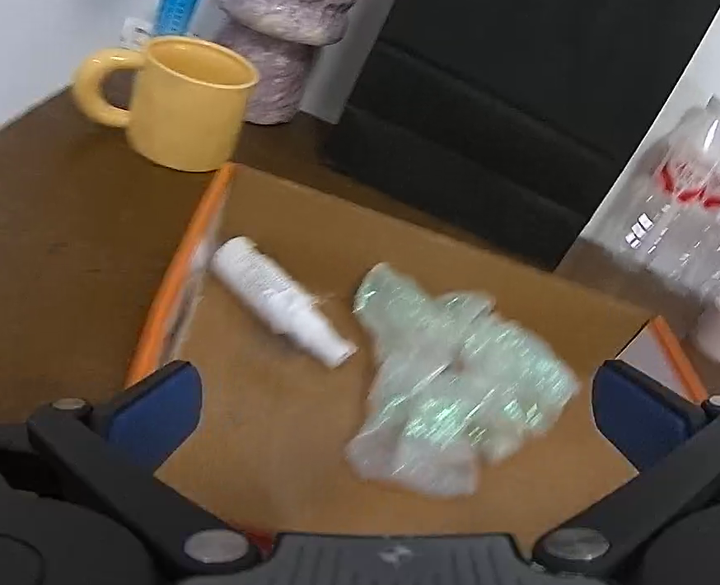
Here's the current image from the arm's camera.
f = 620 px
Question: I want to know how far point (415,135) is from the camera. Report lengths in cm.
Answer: 53.7

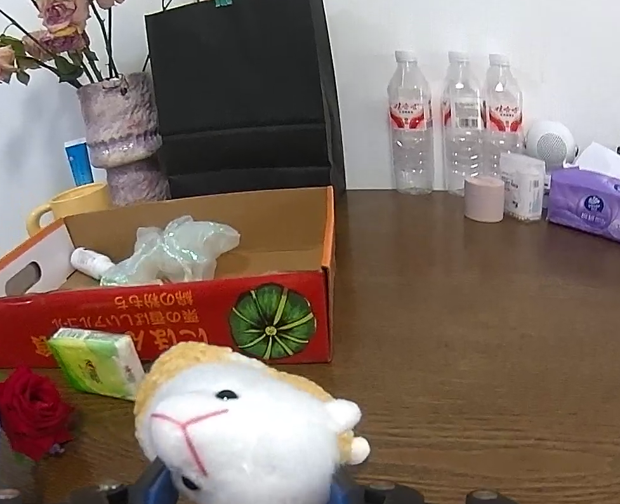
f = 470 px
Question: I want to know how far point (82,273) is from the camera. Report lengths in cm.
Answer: 53.0

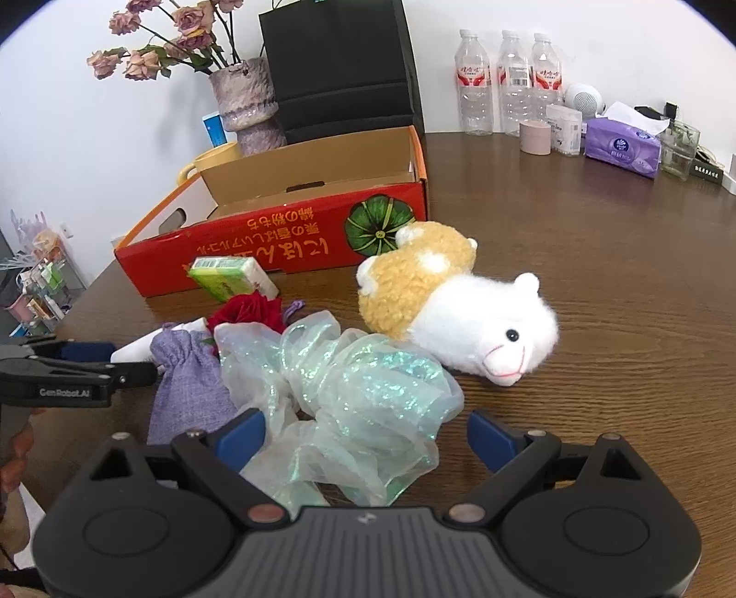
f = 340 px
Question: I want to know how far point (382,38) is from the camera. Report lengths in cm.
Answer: 40.4

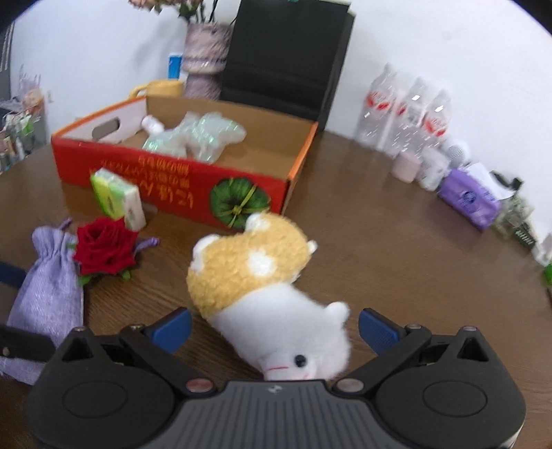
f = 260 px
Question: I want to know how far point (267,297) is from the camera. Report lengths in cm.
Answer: 14.7

